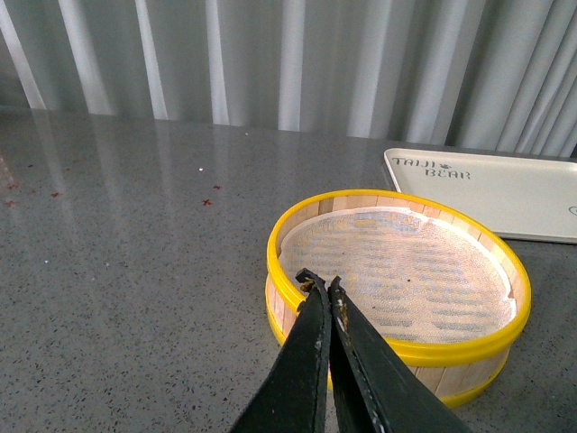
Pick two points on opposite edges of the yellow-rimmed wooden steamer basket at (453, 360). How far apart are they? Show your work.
Real size ≈ 20.0 cm
Edge pixels: (268, 239), (519, 333)
Size in pixels = √((519 − 268)² + (333 − 239)²) = 268 px
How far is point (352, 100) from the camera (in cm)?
74.3
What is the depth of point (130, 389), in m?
0.261
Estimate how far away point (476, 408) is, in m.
0.262
